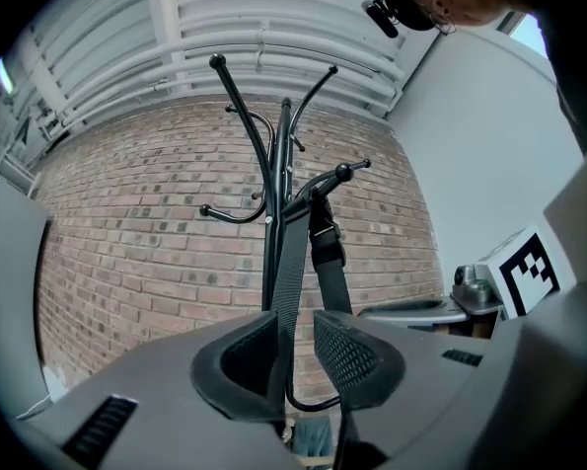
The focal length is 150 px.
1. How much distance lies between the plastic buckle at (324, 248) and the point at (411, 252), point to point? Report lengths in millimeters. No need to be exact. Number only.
727
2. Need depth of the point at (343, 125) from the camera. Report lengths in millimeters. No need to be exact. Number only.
879
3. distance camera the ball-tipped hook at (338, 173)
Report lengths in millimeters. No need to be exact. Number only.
151
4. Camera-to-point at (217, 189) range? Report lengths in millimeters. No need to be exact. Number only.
564
